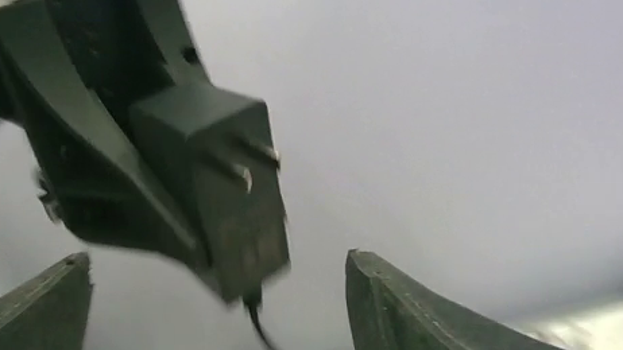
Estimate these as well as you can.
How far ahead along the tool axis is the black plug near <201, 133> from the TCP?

About 1.4 inches.

